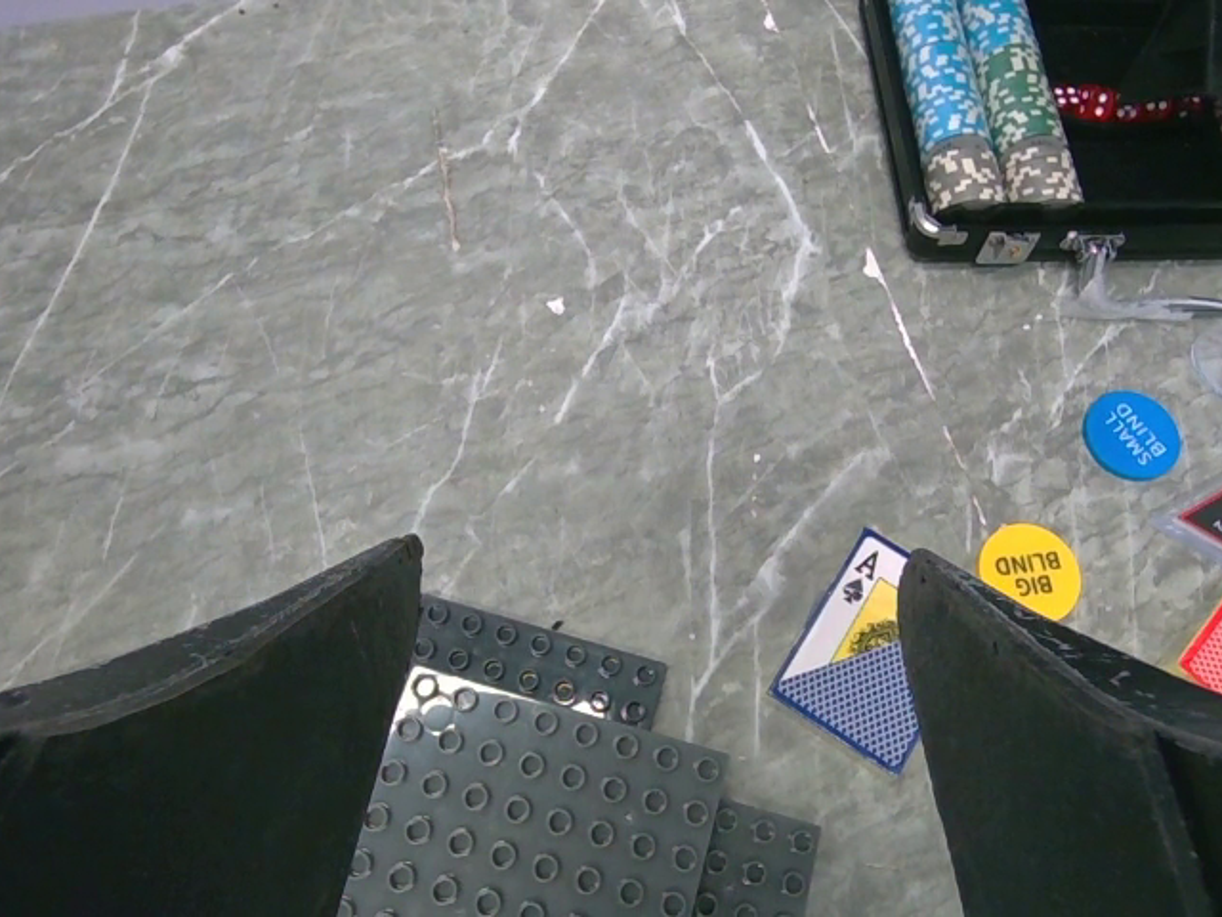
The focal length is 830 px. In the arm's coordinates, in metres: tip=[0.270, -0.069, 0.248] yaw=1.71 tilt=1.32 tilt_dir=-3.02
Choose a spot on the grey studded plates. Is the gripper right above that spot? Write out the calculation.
Grey studded plates: pixel (552, 765)
Where the gripper would land: (643, 725)
Gap right in the image: about -0.033 m
Gap up in the image: about -0.021 m
Image right, in the arm's axes = (cos(yaw), sin(yaw)) = (cos(1.71), sin(1.71)) = (-0.139, 0.990)
Image up, in the arm's axes = (-sin(yaw), cos(yaw)) = (-0.990, -0.139)
Move = gap right * image right + gap up * image up = -0.033 * (-0.139, 0.990) + (-0.021) * (-0.990, -0.139) = (0.025, -0.030) m
Target = tip + move = (0.270, -0.069) + (0.025, -0.030) = (0.295, -0.099) m
Length of the move = sqrt(0.025^2 + (-0.030)^2) = 0.039 m
Lined up (within 0.02 m)? 0.039 >= 0.02, so no
